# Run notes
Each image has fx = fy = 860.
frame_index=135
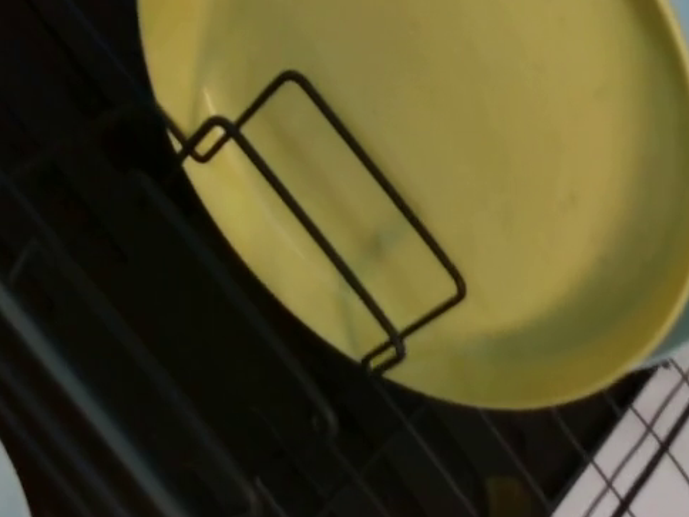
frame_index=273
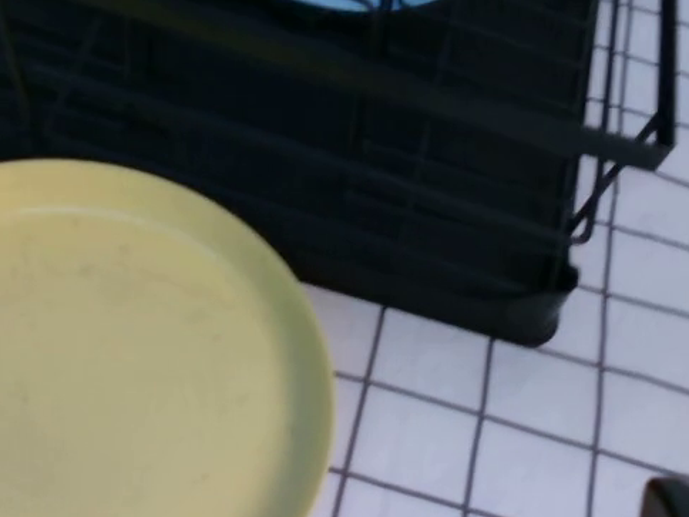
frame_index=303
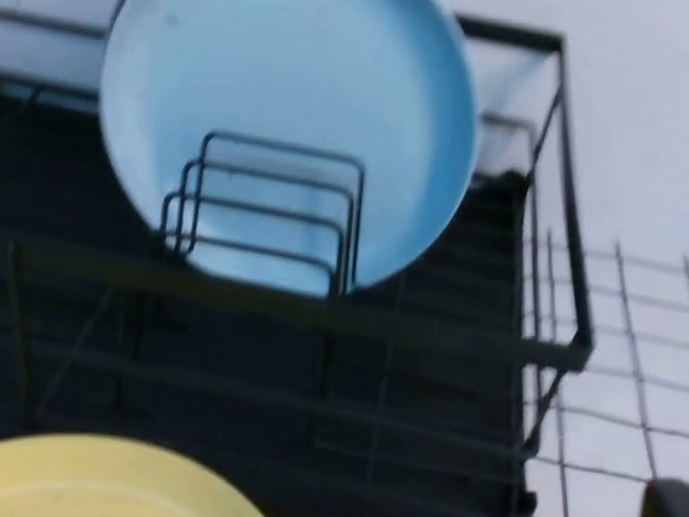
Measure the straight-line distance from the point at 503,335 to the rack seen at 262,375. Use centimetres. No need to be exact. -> about 18 centimetres
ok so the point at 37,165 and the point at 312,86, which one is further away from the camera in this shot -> the point at 37,165
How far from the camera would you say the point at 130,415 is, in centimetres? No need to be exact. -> about 42 centimetres
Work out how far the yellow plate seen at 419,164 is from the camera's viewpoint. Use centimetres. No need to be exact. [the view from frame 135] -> about 28 centimetres
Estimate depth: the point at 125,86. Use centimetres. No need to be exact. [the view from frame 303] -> about 45 centimetres
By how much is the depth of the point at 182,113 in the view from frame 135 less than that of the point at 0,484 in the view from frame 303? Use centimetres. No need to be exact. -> 5 centimetres
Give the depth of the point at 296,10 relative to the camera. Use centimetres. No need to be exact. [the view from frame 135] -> about 28 centimetres
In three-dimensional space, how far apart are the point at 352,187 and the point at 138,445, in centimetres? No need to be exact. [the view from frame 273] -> about 15 centimetres
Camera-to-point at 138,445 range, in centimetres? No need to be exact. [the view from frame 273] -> about 33 centimetres
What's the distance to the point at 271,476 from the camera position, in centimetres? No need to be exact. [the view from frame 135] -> about 34 centimetres
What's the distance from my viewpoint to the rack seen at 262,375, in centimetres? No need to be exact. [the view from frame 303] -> about 46 centimetres
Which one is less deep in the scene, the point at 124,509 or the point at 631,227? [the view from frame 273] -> the point at 124,509
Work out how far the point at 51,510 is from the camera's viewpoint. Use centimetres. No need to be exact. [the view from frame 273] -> about 31 centimetres
